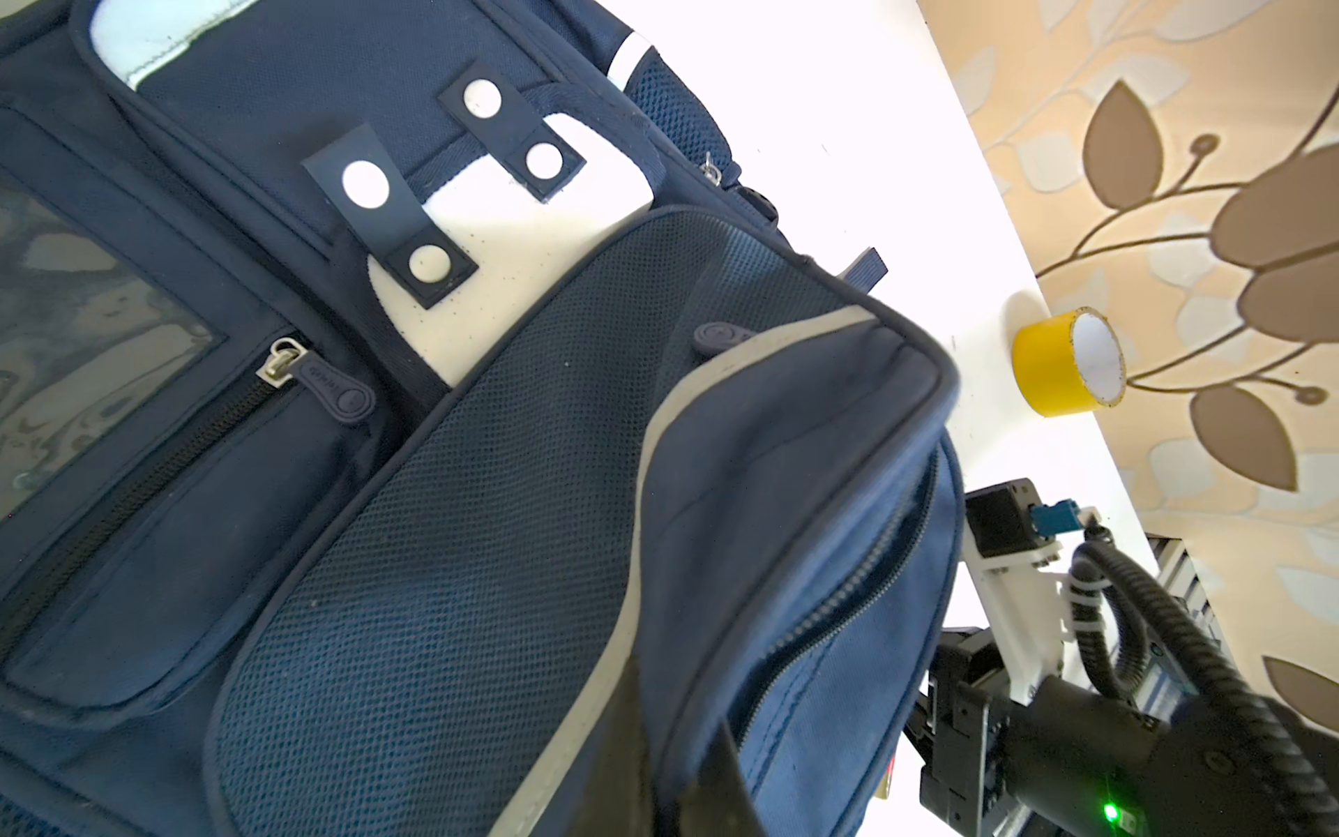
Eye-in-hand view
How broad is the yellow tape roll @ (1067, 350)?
3.8 inches
